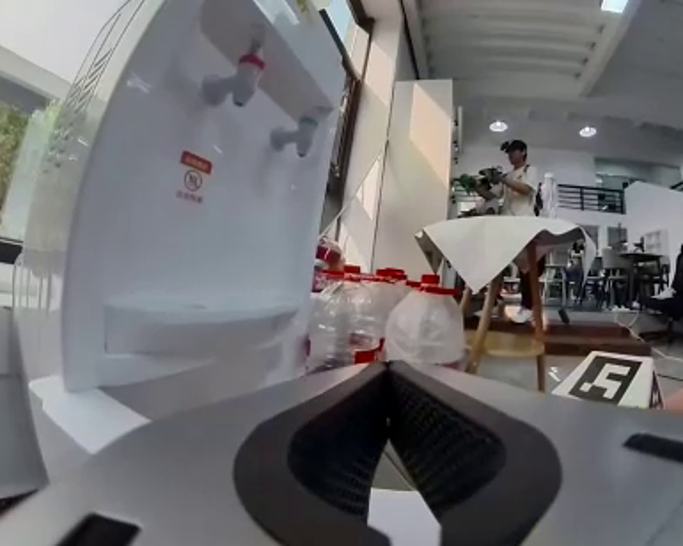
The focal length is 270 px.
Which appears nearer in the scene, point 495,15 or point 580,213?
point 495,15

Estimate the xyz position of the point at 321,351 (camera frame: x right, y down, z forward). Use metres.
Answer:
(-0.069, 0.269, 0.916)

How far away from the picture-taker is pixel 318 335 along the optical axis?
91.2 centimetres

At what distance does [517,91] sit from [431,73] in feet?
3.050

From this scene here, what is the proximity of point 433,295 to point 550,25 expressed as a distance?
2553 mm

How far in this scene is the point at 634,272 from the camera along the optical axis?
78.86 inches

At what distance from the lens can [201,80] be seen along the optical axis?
0.662 ft

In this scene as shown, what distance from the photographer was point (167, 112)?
7.05 inches

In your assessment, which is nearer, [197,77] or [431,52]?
[197,77]

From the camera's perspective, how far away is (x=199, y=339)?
21.3 cm

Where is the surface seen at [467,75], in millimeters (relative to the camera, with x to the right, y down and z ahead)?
(1269, -2061, 2140)

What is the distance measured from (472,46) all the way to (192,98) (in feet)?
9.223

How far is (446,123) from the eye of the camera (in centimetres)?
135.2

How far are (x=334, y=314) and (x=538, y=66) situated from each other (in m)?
2.956

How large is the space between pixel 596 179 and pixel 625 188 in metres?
0.516

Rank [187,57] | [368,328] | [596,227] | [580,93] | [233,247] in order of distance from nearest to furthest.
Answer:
[187,57] → [233,247] → [368,328] → [580,93] → [596,227]

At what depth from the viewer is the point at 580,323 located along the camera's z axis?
1794 mm

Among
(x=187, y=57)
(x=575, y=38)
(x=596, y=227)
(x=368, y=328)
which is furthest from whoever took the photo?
(x=596, y=227)

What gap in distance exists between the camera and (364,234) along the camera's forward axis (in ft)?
5.056

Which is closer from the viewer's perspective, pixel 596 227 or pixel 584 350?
pixel 584 350

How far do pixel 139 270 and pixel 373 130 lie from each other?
164.6cm

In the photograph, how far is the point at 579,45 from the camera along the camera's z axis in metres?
1.274

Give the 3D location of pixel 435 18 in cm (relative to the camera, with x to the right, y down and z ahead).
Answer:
(72.8, -215.0, 157.8)
